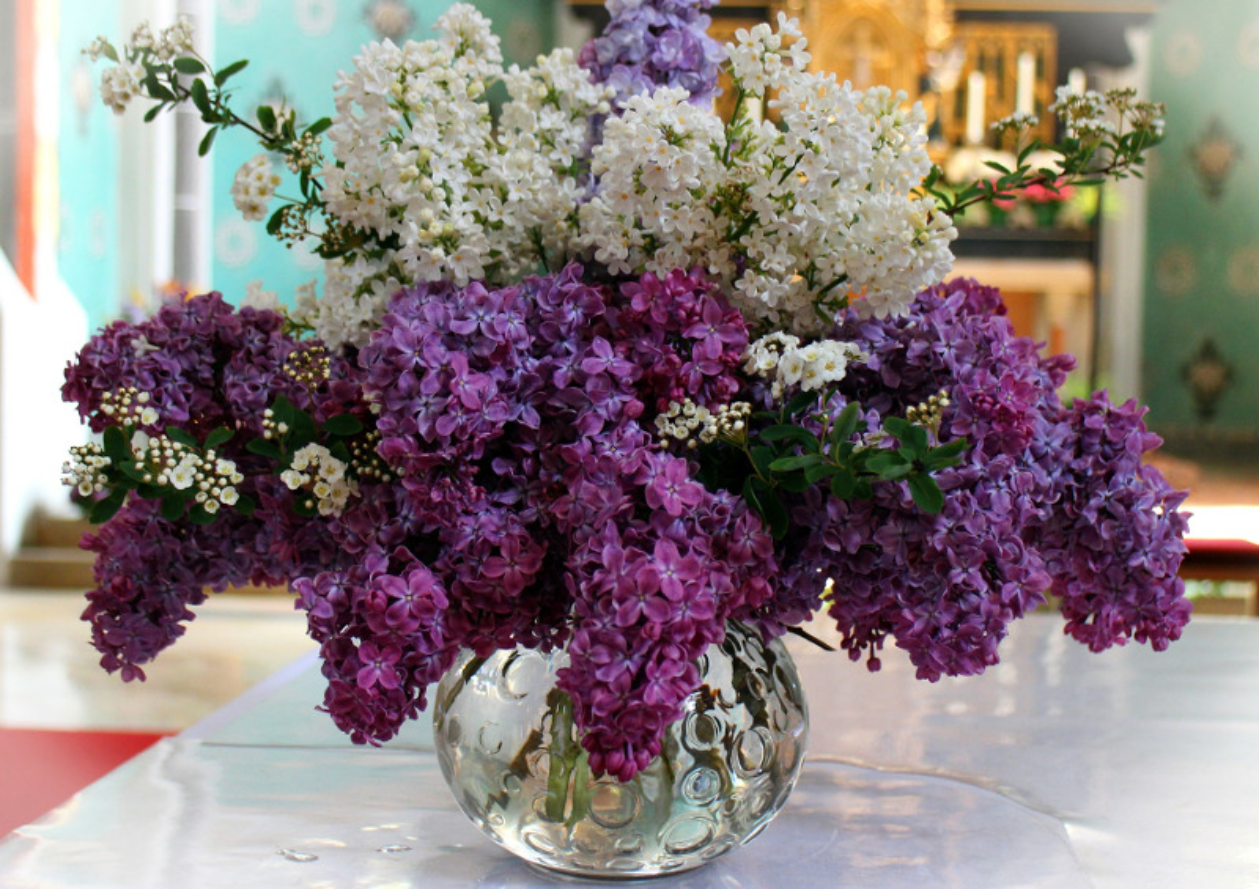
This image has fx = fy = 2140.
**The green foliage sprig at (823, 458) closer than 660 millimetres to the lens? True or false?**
False

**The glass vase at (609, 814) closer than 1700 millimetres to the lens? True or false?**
True

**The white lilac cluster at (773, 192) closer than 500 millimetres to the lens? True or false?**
False

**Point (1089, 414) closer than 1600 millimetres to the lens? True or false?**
True

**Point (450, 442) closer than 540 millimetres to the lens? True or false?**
False

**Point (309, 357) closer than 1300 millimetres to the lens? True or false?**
True

